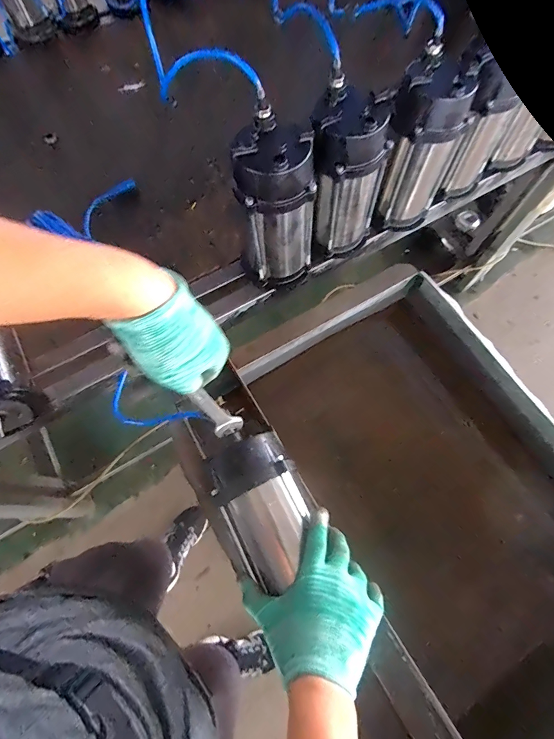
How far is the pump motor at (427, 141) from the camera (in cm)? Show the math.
Endpoints: (445, 54), (406, 228)
Actual size ≈ 32.6 cm
Apparent size = √((445 - 406)² + (228 - 54)²) = 178 px
Focal length ≈ 360 px
Distance from the camera = focal length · actual size / apparent size = 360 · 32.6 / 178 = 65.9 cm
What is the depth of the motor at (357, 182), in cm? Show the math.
Endpoints: (347, 85), (350, 252)
Actual size ≈ 29.2 cm
Apparent size = √((350 - 347)² + (252 - 85)²) = 167 px
Distance from the camera = focal length · actual size / apparent size = 360 · 29.2 / 167 = 62.9 cm
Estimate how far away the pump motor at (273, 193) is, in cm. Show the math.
Endpoints: (264, 99), (278, 285)
Actual size ≈ 31.8 cm
Apparent size = √((278 - 264)² + (285 - 99)²) = 187 px
Distance from the camera = focal length · actual size / apparent size = 360 · 31.8 / 187 = 61.2 cm
